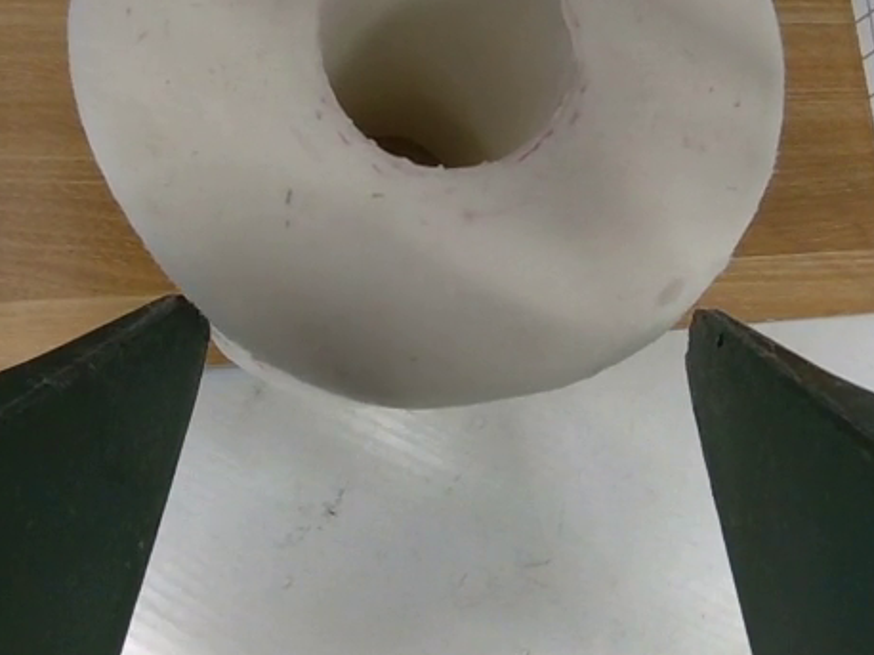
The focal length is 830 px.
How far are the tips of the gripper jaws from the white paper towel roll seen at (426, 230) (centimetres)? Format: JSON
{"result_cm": 3.9}
